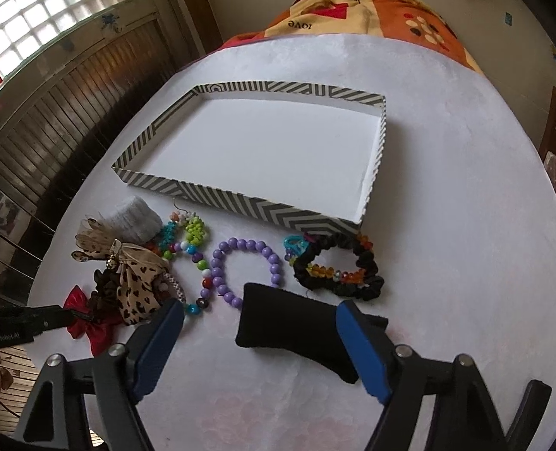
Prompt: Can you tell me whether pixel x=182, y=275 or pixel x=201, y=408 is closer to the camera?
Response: pixel x=201, y=408

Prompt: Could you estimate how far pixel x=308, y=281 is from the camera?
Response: 186 mm

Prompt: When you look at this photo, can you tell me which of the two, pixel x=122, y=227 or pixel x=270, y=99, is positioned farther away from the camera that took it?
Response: pixel x=270, y=99

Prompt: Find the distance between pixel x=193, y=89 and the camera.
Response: 370 mm

